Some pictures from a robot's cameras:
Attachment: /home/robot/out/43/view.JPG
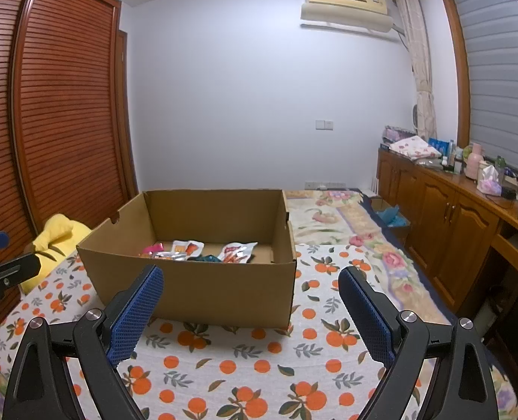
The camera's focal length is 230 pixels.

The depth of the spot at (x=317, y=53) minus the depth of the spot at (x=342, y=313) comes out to one hundred thirty-nine centimetres.
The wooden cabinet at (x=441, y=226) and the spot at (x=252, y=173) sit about one hundred sixty-nine centimetres from each other.
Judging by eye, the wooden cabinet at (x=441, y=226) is one hundred twelve centimetres from the camera.
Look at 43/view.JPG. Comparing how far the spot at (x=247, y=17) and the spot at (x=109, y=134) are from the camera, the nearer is the spot at (x=109, y=134).
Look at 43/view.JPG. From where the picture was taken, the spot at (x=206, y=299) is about twenty-seven centimetres away.
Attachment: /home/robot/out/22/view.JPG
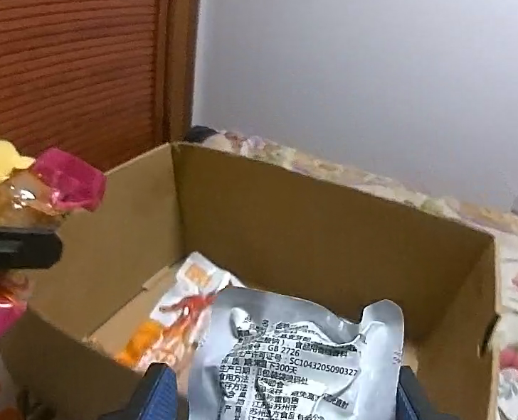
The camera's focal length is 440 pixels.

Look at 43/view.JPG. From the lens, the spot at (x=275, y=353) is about twenty-five centimetres away.
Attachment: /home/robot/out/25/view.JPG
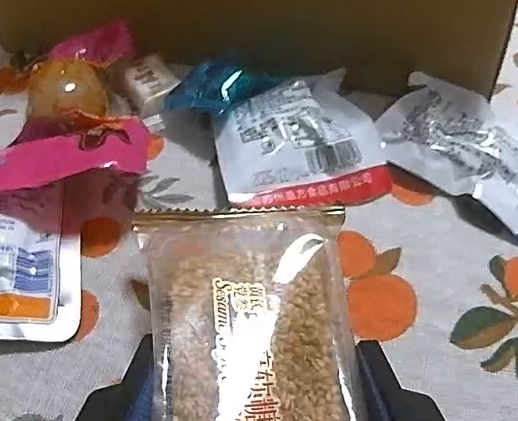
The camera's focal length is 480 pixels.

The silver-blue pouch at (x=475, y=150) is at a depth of eighteen centimetres.
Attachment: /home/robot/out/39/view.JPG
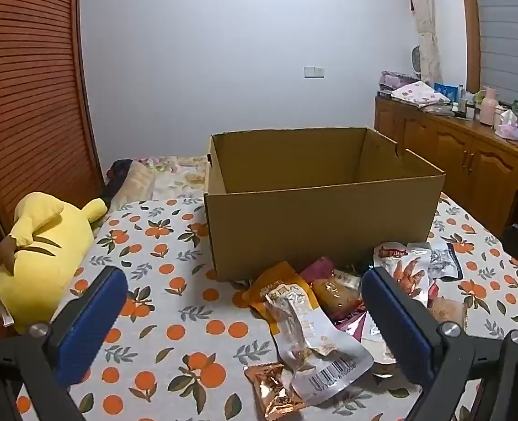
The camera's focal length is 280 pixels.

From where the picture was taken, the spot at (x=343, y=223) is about thirty-one centimetres away.
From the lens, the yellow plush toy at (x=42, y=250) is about forty-five centimetres away.
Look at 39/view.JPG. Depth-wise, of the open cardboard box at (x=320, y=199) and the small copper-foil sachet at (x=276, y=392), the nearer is the small copper-foil sachet.
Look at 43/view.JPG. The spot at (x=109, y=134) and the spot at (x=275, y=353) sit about one hundred thirty-four centimetres from each other.
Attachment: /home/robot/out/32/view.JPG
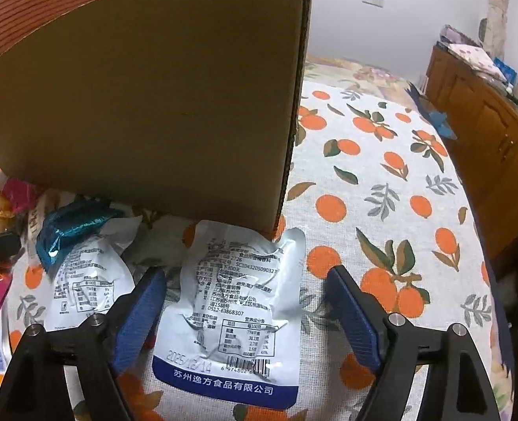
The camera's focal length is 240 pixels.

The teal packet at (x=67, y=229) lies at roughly ten centimetres from the camera.
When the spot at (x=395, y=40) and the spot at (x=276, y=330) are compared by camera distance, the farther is the spot at (x=395, y=40).
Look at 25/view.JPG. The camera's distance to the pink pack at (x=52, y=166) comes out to fifteen centimetres.
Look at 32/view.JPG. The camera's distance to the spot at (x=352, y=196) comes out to fifteen centimetres.
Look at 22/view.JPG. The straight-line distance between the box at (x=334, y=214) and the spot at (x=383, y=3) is one hundred seventy-six centimetres.
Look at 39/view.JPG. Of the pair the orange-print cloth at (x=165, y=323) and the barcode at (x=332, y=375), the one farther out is the orange-print cloth.
